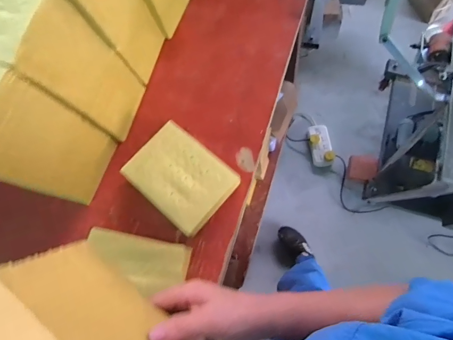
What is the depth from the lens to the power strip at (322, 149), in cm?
143.8
